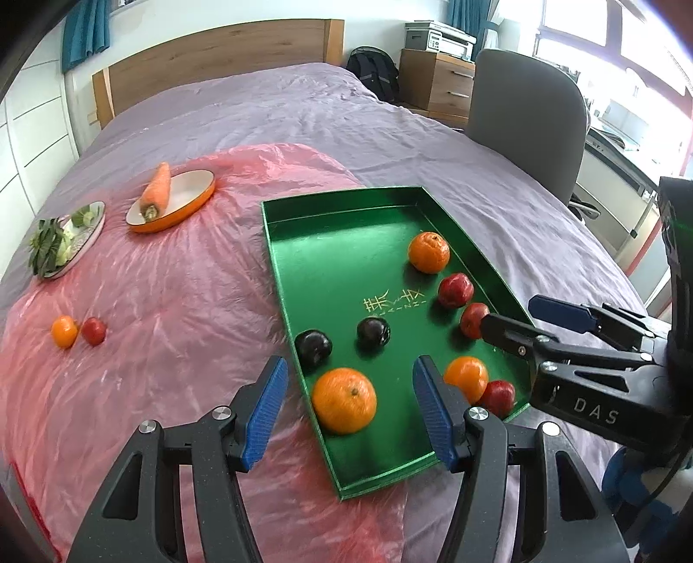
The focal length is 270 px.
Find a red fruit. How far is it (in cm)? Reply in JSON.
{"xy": [455, 290], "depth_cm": 23.0}
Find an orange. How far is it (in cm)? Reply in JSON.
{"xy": [342, 396], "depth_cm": 15.4}
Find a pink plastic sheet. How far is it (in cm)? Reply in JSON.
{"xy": [186, 302], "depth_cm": 22.4}
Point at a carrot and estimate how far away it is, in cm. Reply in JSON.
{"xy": [155, 196], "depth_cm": 29.9}
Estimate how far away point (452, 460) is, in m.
0.063
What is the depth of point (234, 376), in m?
0.187
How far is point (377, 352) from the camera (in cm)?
21.5
